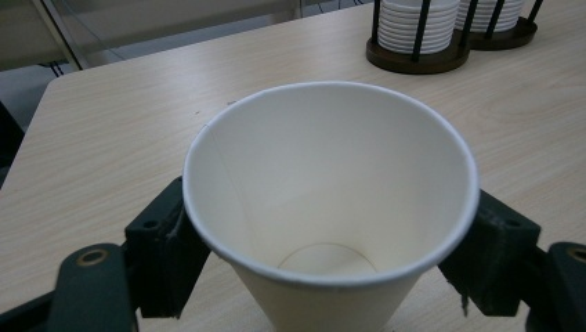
the point at (46, 159) camera depth ... 9.4 inches
depth at the point at (433, 65) ... 11.4 inches
more remote of the point at (322, 104) and the point at (21, 148) ... the point at (21, 148)
Euclidean distance the point at (46, 159) to the point at (433, 65) ... 13.8 inches
the point at (304, 226) distance from lens ... 5.3 inches
